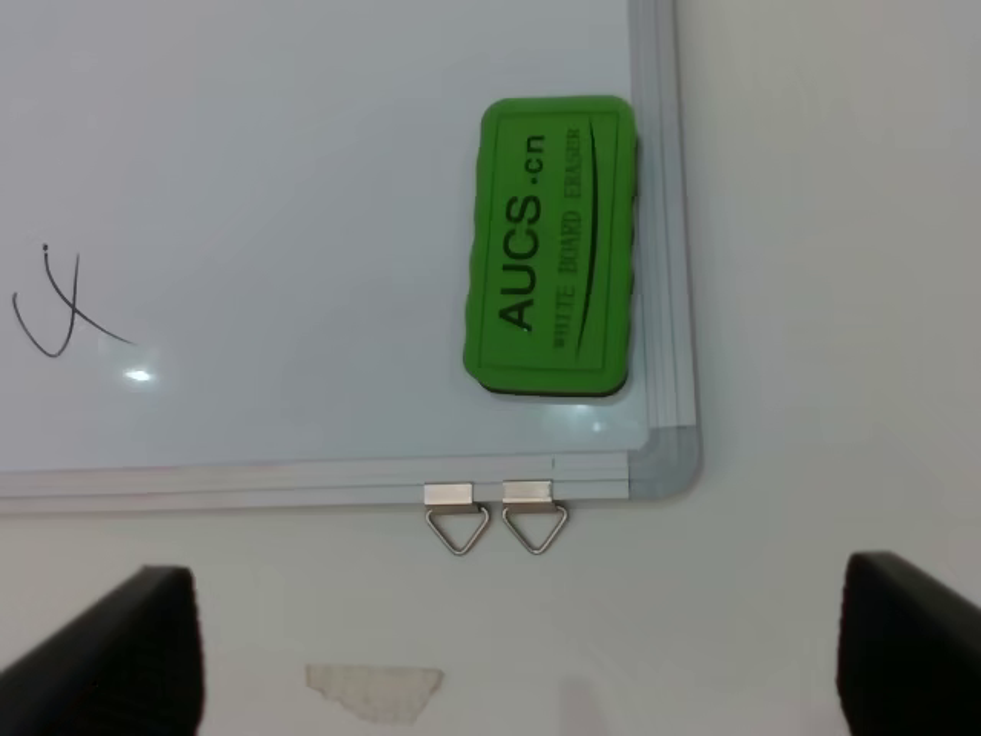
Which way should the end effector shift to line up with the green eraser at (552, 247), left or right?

I'm going with right.

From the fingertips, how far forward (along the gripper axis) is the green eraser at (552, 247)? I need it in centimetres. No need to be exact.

Still 22 cm.

